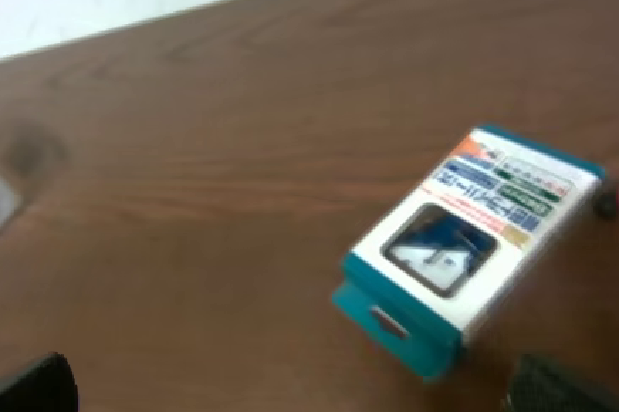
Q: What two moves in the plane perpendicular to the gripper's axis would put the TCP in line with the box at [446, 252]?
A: 8.8 cm to the right and 4.9 cm down
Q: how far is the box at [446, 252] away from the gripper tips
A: ~18.1 cm
